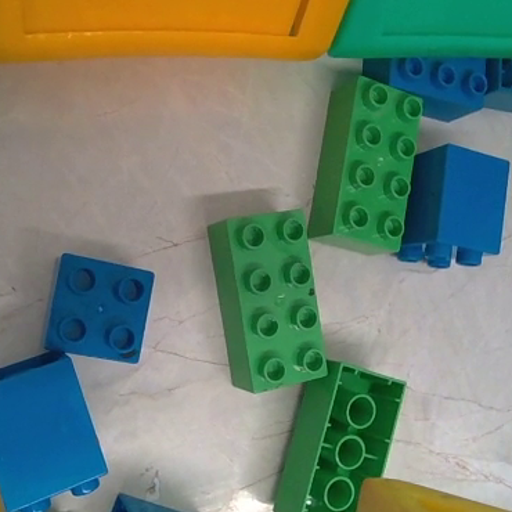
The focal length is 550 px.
<question>If you stood opposite the camera facing the lens, which side is the blue brick at pixel (28, 408) on, left or right?
a: right
b: left</question>
<answer>a</answer>
<question>If someone looked at this image through the back of the sheet, on which side of the green lego at pixel (259, 249) would they see the blue brick at pixel (28, 408), left or right?
a: right
b: left</question>
<answer>a</answer>
<question>Which side of the green brick at pixel (345, 422), left or right in the camera view, faces away from the green lego at pixel (259, 249)?
a: left
b: right</question>
<answer>b</answer>
